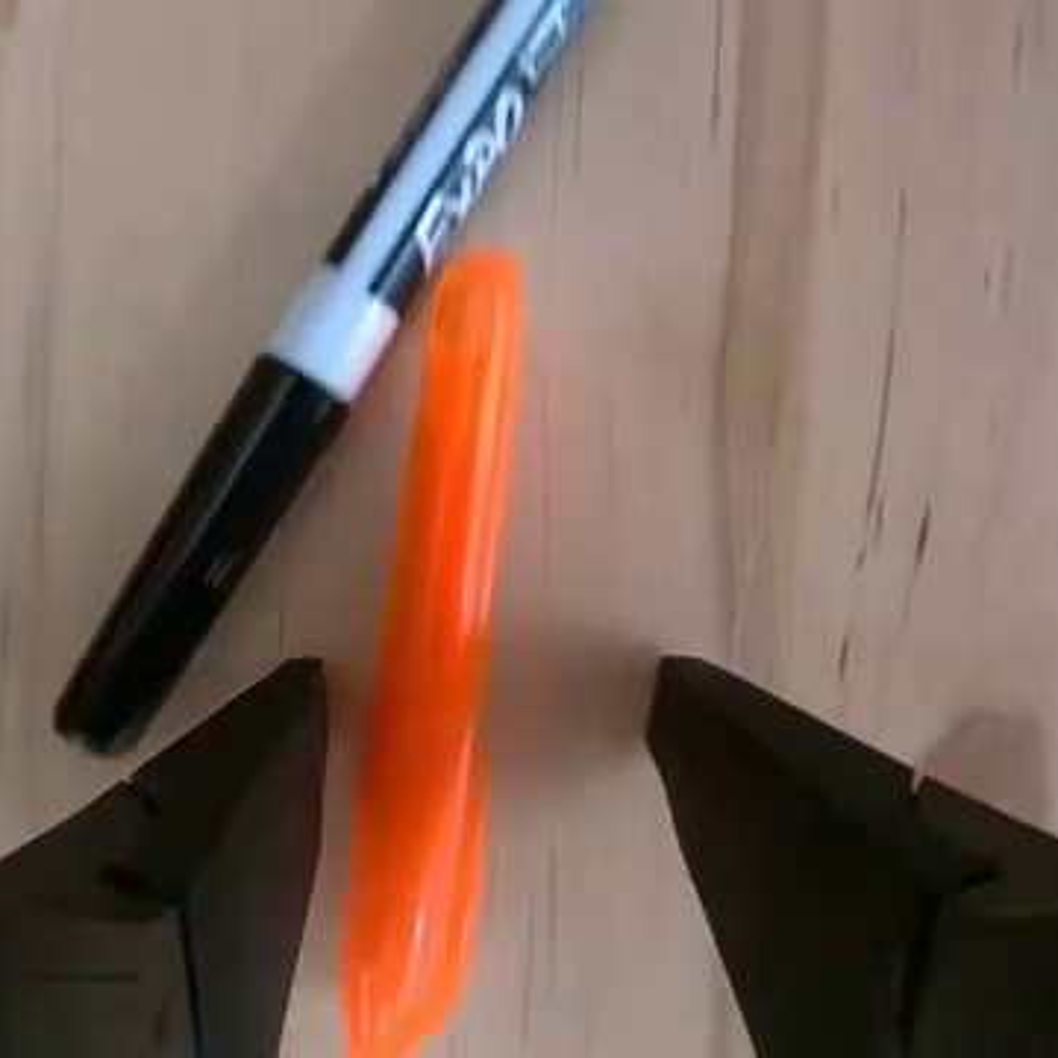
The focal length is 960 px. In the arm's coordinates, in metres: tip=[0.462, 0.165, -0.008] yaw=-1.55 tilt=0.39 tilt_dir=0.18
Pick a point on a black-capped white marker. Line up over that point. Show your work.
Black-capped white marker: pixel (283, 421)
Spot straight below the gripper: (509, 688)
Error right in the picture ≈ -0.022 m
Error up in the picture ≈ 0.028 m
Picture right, in the arm's axes = (cos(yaw), sin(yaw)) = (cos(-1.55), sin(-1.55)) = (0.021, -1.000)
Picture up, in the arm's axes = (-sin(yaw), cos(yaw)) = (1.000, 0.021)
Move = error right × picture right + error up × picture up = -0.022 × (0.021, -1.000) + 0.028 × (1.000, 0.021) = (0.028, 0.023) m
New position = tip + move = (0.462, 0.165) + (0.028, 0.023) = (0.490, 0.188) m
Length of the move = √(0.028² + 0.023²) = 0.036 m
Lined up before the move (within 0.02 m)? 0.036 ≥ 0.02, so no
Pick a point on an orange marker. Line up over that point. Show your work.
Orange marker: pixel (418, 839)
Spot straight below the gripper: (509, 688)
Error right in the picture ≈ -0.009 m
Error up in the picture ≈ -0.014 m
Picture right, in the arm's axes = (cos(yaw), sin(yaw)) = (cos(-1.55), sin(-1.55)) = (0.021, -1.000)
Picture up, in the arm's axes = (-sin(yaw), cos(yaw)) = (1.000, 0.021)
Move = error right × picture right + error up × picture up = -0.009 × (0.021, -1.000) + (-0.014) × (1.000, 0.021) = (-0.014, 0.009) m
New position = tip + move = (0.462, 0.165) + (-0.014, 0.009) = (0.448, 0.174) m
Length of the move = √((-0.014)² + 0.009²) = 0.017 m
Lined up before the move (within 0.02 m)? 0.017 < 0.02, so yes
